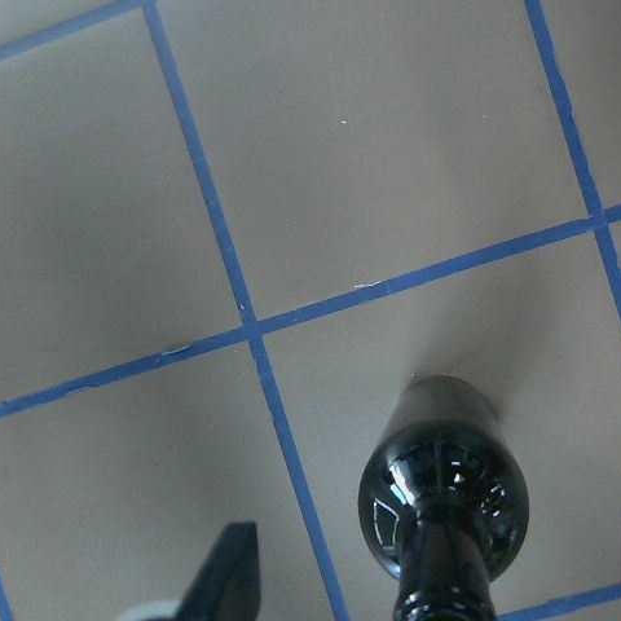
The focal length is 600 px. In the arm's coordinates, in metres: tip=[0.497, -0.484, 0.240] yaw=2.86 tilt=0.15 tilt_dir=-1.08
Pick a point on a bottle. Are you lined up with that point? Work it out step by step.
Bottle: pixel (443, 494)
Going straight down, the gripper lands at: (444, 459)
Offset right in the picture ≈ 0.000 m
Offset up in the picture ≈ -0.012 m
Picture right, in the arm's axes = (cos(yaw), sin(yaw)) = (cos(2.86), sin(2.86)) = (-0.961, 0.278)
Picture up, in the arm's axes = (-sin(yaw), cos(yaw)) = (-0.278, -0.961)
Move = offset right · picture right + offset up · picture up = 0.000 · (-0.961, 0.278) + (-0.012) · (-0.278, -0.961) = (0.003, 0.012) m
Target = tip + move = (0.497, -0.484) + (0.003, 0.012) = (0.500, -0.472) m
Distance to move = √(0.003² + 0.012²) = 0.012 m
Lined up (within 0.02 m)? 0.012 < 0.02, so yes
